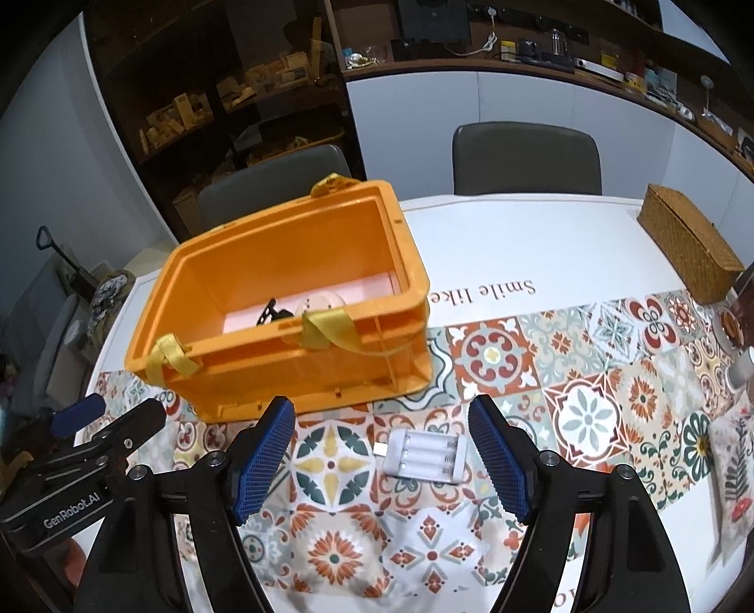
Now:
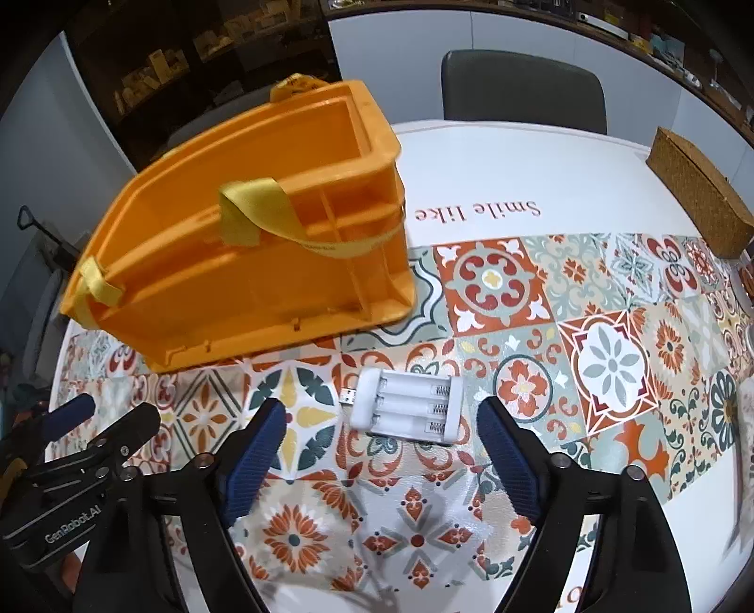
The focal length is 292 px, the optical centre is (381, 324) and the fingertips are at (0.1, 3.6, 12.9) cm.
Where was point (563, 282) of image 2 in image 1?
[550, 354]
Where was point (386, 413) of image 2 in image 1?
[409, 462]
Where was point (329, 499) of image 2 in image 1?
[364, 526]
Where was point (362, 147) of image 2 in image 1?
[398, 267]
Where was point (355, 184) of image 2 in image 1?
[398, 312]
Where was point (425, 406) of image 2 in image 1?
[439, 456]
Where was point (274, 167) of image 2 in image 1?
[312, 253]
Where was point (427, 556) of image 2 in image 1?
[440, 567]
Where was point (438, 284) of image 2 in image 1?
[449, 360]
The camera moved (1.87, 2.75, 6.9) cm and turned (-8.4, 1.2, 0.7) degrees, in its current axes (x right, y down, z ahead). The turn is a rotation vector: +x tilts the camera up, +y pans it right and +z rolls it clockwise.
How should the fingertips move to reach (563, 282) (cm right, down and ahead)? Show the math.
Same point in image 1: (550, 354)
Lens distortion: too large to triangulate
Depth ≈ 23.5 cm
Right of the camera ≈ 17.3 cm
Down from the camera ≈ -4.0 cm
From the fingertips = (right, down, depth) − fingertips = (17.3, -4.0, 23.5) − (0.1, 3.6, 12.9) = (17.2, -7.6, 10.6) cm
Is that point where the fingertips would close? no
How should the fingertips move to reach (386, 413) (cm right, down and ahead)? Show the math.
Same point in image 1: (409, 462)
Lens distortion: too large to triangulate
Depth ≈ 19.8 cm
Right of the camera ≈ 0.4 cm
Down from the camera ≈ 6.2 cm
From the fingertips = (right, down, depth) − fingertips = (0.4, 6.2, 19.8) − (0.1, 3.6, 12.9) = (0.3, 2.6, 6.9) cm
Is that point where the fingertips would close? no
